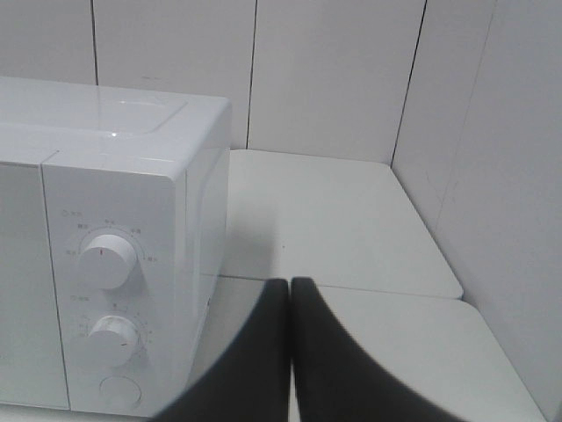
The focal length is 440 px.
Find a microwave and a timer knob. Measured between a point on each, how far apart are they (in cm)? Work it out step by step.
Microwave: at (114, 173), depth ≈ 29.2 cm
Timer knob: at (108, 259), depth ≈ 30.7 cm
Difference in the image plane ≈ 6.0 cm
Depth difference = 30.7 − 29.2 = 1.5 cm
Total distance = √(difference in the image plane² + depth difference²) = √(6.0² + 1.5²) = 6.2 cm
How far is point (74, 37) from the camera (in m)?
0.845
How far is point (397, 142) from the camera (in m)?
0.943
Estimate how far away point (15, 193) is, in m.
0.299
